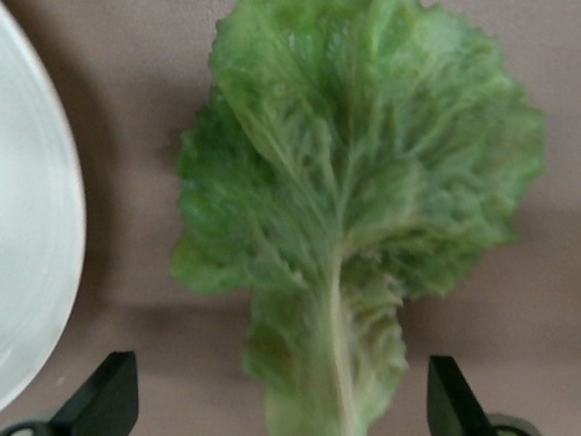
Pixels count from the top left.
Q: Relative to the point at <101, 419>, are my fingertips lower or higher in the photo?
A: higher
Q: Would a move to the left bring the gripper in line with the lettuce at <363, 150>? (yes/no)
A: no
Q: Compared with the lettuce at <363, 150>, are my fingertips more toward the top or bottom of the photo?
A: bottom
